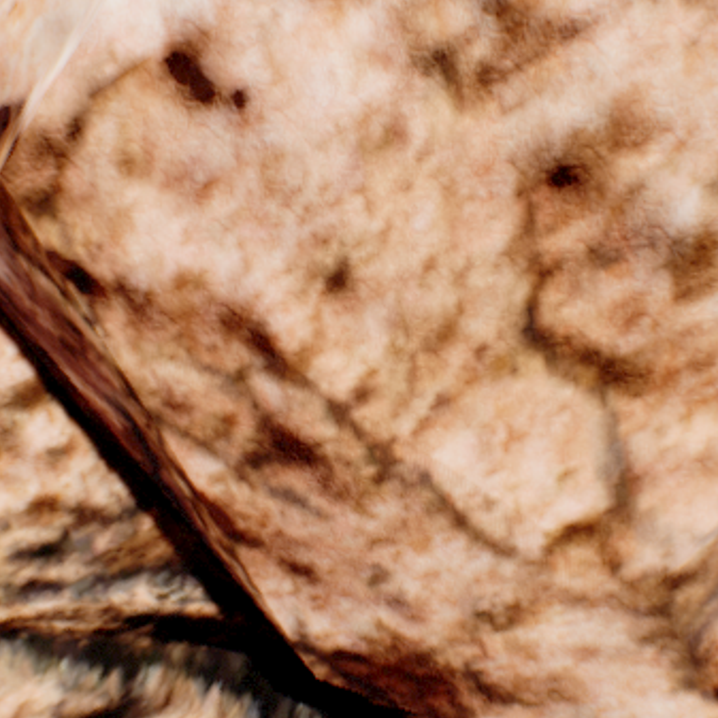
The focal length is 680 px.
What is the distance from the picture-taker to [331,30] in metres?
3.05

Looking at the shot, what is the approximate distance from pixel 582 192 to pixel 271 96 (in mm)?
1566

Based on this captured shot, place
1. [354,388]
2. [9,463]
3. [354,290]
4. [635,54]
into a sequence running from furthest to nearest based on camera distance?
[9,463] > [354,388] > [354,290] > [635,54]

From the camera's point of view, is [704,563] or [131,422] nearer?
[704,563]

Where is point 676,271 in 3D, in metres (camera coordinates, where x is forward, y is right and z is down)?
(3.30, 1.59, -0.45)

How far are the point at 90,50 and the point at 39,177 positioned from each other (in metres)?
0.69

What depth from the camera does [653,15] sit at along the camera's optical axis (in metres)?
2.86

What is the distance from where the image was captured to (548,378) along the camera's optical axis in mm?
3613

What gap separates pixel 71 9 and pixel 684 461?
13.9ft

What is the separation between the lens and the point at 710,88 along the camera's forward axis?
9.62 feet

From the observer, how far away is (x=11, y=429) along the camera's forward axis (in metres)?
6.35

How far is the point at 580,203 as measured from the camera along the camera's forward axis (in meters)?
3.21

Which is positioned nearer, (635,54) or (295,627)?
(635,54)

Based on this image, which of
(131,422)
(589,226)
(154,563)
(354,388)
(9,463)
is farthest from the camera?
(154,563)

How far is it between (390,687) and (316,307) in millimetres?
3187

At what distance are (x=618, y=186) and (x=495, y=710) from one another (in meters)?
3.79

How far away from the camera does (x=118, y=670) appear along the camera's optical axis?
25.2 feet

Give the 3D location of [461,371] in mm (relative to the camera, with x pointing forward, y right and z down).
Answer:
(3650, 556, 50)

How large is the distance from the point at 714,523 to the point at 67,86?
164 inches

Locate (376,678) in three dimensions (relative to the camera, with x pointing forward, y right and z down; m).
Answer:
(5.29, 0.14, 2.32)

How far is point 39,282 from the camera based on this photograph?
4120 mm

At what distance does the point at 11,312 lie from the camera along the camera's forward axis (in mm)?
5311

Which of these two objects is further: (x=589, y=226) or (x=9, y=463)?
(x=9, y=463)
